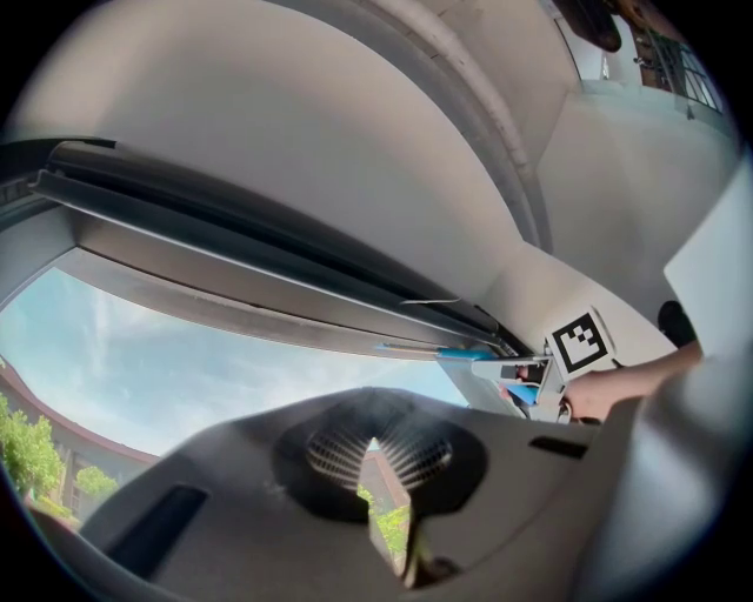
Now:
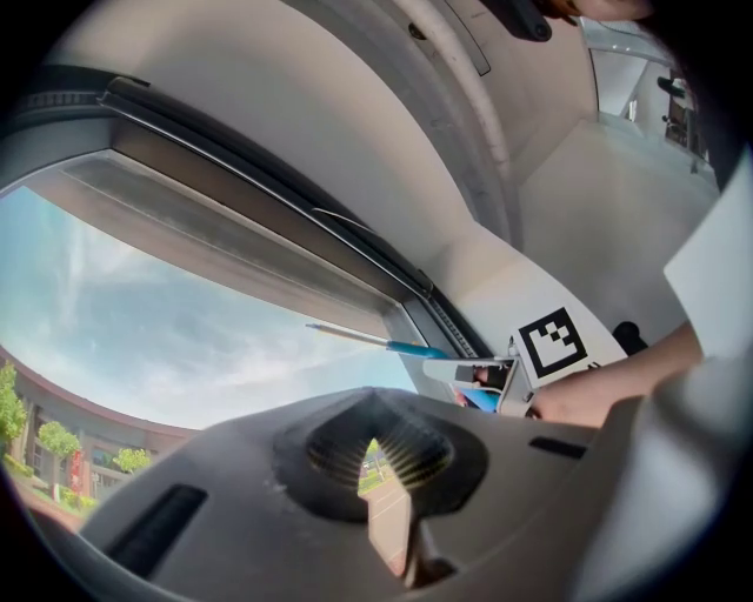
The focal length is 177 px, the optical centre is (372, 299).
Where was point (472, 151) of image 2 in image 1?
[498, 160]
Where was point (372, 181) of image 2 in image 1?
[431, 227]
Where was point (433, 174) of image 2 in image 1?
[489, 204]
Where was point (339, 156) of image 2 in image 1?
[393, 204]
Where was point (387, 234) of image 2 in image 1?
[447, 280]
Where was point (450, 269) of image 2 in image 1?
[511, 302]
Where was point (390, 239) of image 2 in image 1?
[449, 284]
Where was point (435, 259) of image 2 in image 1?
[491, 291]
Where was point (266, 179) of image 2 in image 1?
[335, 277]
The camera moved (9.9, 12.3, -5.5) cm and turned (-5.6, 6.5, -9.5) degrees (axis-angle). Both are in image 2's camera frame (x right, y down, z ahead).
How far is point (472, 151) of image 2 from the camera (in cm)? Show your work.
Match in image 1: (498, 160)
Lens distortion: too large to triangulate
Depth ~ 56.8 cm
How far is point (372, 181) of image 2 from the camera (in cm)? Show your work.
Match in image 1: (431, 227)
Lens distortion: too large to triangulate
Depth ~ 36.5 cm
